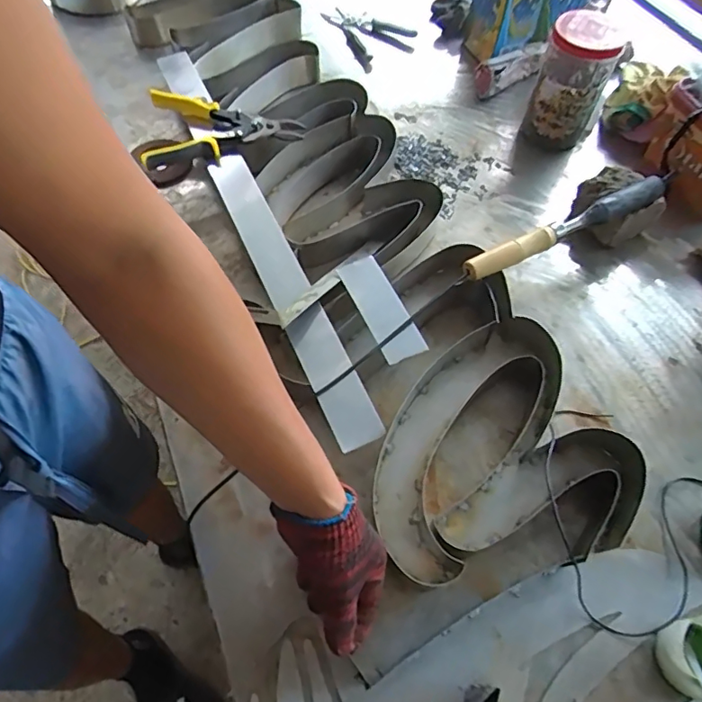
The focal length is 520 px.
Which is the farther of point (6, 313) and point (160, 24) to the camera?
point (160, 24)

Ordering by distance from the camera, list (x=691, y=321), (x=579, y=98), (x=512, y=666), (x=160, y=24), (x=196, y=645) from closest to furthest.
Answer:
1. (x=512, y=666)
2. (x=691, y=321)
3. (x=579, y=98)
4. (x=160, y=24)
5. (x=196, y=645)

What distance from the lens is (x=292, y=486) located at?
15.27 inches

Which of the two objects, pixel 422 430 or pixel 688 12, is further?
pixel 688 12

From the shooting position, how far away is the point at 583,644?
493mm

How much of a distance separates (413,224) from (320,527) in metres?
0.483

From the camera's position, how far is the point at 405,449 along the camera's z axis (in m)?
0.584

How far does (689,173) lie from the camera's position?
785 mm

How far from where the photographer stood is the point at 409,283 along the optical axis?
71.8 centimetres

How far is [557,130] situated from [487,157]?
11.8 centimetres

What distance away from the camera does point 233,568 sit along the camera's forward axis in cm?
52.5

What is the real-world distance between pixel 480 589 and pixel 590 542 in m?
0.134

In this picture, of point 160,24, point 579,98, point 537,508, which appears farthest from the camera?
point 160,24

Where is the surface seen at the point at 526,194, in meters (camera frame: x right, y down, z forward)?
(0.273, -0.242, 0.804)

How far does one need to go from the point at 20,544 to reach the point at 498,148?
83.8cm

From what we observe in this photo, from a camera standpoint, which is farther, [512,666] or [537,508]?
[537,508]

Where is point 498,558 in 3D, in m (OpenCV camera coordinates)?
(0.151, 0.213, 0.532)

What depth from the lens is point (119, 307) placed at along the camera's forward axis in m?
0.316

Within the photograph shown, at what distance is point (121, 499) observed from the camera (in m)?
0.701

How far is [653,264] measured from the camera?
0.754 metres

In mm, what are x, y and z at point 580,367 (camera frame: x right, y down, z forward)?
(290, 21, 654)

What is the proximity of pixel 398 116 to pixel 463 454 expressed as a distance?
58.9cm

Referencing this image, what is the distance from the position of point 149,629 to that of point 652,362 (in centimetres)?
113.9
